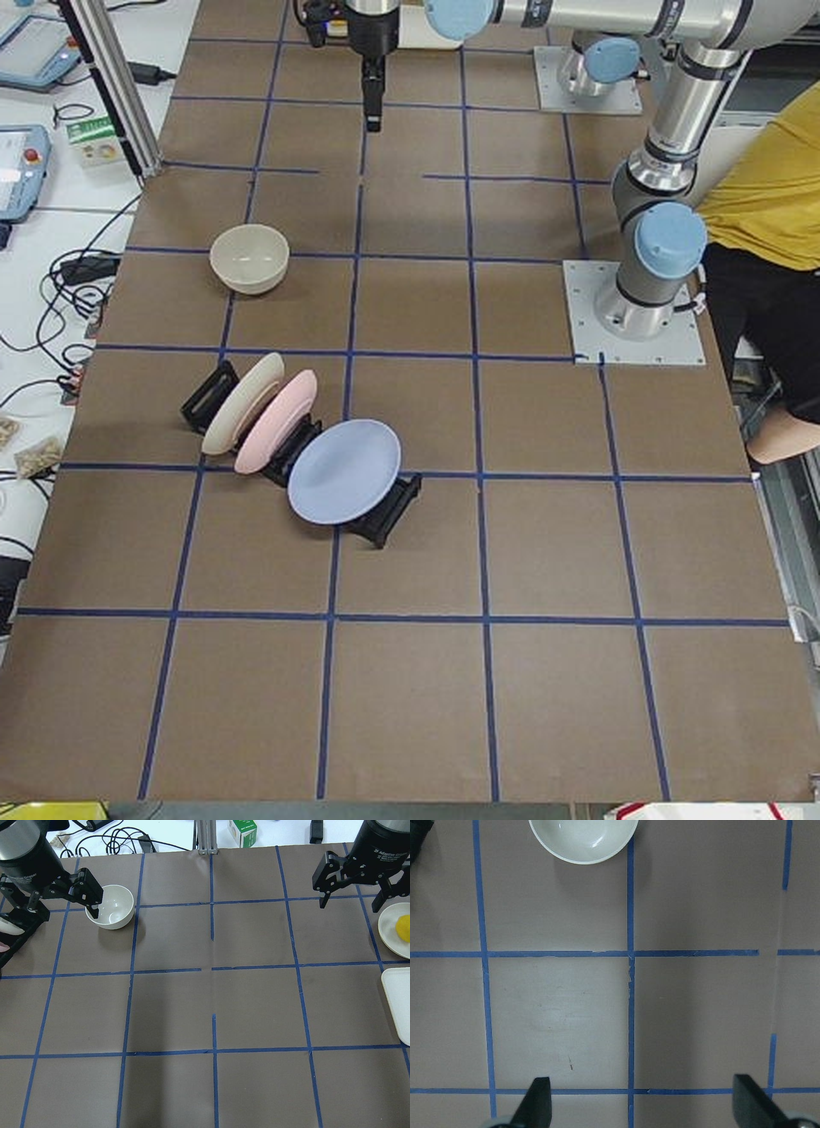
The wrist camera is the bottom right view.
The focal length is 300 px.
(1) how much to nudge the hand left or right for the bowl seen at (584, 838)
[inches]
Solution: 2.5 left
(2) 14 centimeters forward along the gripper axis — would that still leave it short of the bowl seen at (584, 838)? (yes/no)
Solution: yes
